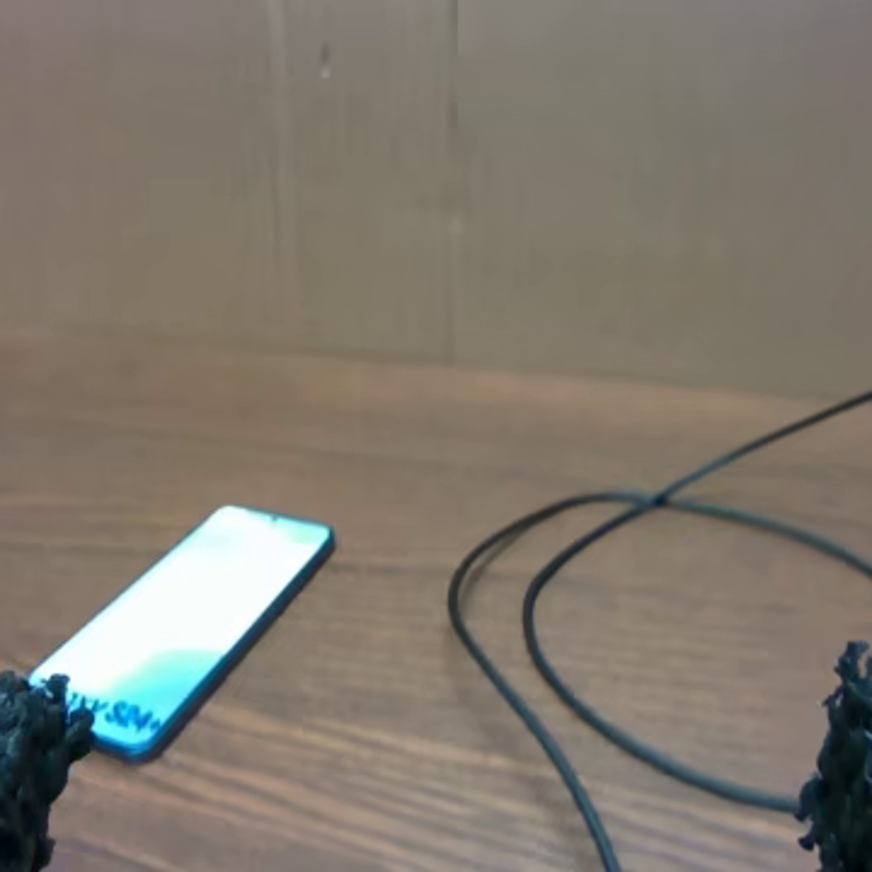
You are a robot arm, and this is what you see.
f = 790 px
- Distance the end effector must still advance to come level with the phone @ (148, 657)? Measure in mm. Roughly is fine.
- approx. 197 mm
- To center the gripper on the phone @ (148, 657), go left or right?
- left
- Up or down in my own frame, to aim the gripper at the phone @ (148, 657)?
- down
